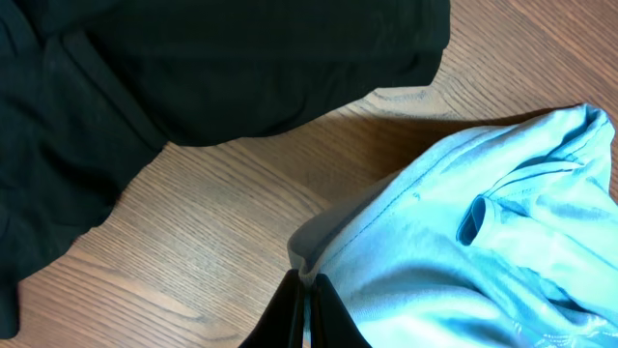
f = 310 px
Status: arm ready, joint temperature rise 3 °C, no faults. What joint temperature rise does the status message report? It reports a rise of 3 °C.
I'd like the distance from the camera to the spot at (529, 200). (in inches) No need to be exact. 9
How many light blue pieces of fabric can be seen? There is one.
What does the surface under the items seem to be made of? Wood, or a wood-look material.
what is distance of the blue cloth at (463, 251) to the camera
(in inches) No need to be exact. 10
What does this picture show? A dark piece of fabric and a light blue one lie on a brown wood-grain surface, with the dark tips of a gripper at the bottom edge.
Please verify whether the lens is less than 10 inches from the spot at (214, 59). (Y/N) Y.
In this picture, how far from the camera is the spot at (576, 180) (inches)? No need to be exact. 10
